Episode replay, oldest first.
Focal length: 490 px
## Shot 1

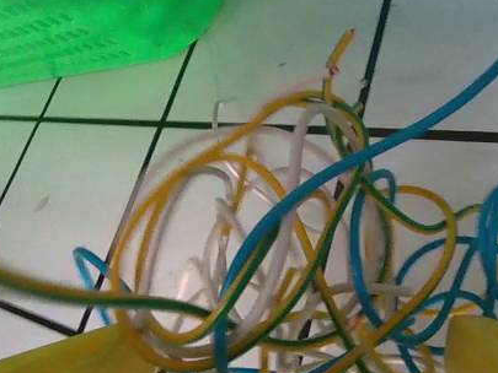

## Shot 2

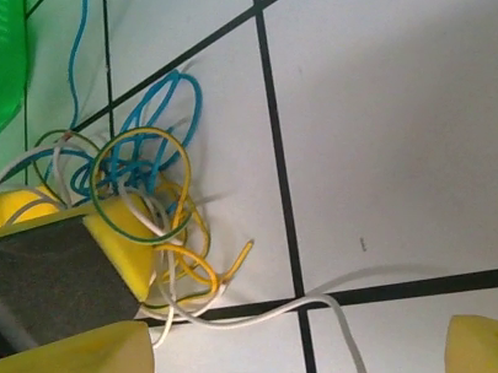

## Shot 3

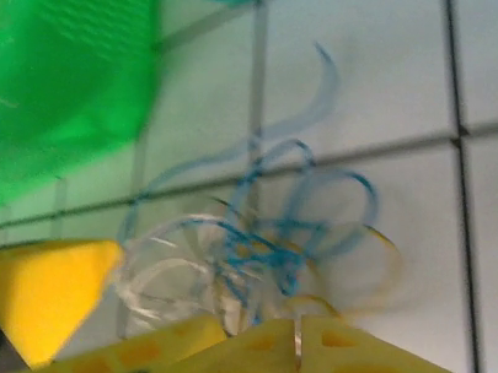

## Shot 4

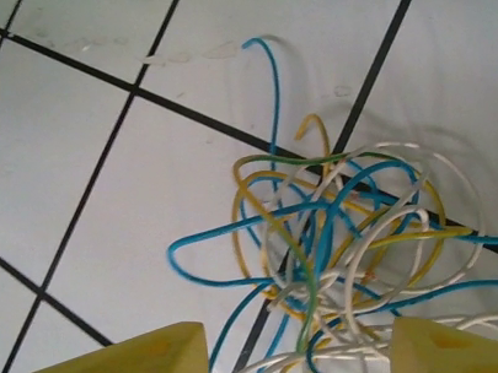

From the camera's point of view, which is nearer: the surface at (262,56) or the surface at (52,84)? surface at (262,56)
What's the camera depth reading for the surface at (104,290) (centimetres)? 21.0
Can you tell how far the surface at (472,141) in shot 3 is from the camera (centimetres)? 16.2
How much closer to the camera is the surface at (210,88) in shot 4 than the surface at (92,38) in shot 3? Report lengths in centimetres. 6.2
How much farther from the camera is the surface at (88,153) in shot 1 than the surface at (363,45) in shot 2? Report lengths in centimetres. 12.2
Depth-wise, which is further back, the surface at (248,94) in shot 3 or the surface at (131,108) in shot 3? surface at (131,108) in shot 3
